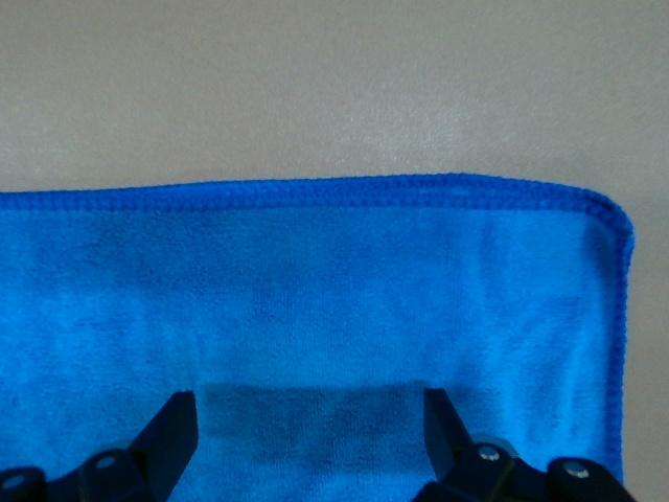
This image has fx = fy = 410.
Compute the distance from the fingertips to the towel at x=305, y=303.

About 46mm

